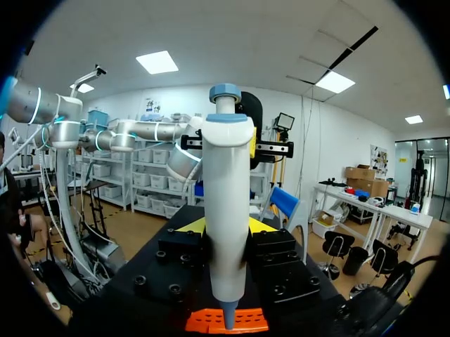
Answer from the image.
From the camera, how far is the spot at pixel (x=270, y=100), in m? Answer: 2.71 meters.
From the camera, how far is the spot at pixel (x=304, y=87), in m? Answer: 2.32 meters.
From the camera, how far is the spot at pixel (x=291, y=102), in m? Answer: 2.71 meters.
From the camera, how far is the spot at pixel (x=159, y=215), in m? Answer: 2.40 meters.
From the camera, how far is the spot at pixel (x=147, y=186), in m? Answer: 2.25 meters.
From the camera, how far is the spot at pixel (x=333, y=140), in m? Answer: 2.72 meters.
